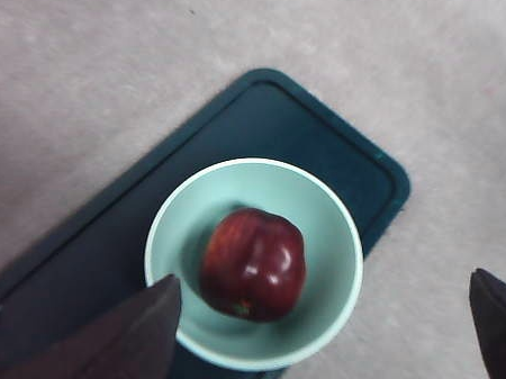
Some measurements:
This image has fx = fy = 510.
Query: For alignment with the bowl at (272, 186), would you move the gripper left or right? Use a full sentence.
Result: With respect to the fingers, the bowl at (272, 186) is located on the left.
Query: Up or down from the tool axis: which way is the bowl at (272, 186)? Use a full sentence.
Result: To aim directly at the bowl at (272, 186), the end effector must shift, in its own frame, down.
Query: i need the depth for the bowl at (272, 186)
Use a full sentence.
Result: From where the picture was taken, the bowl at (272, 186) is about 33.0 cm away.
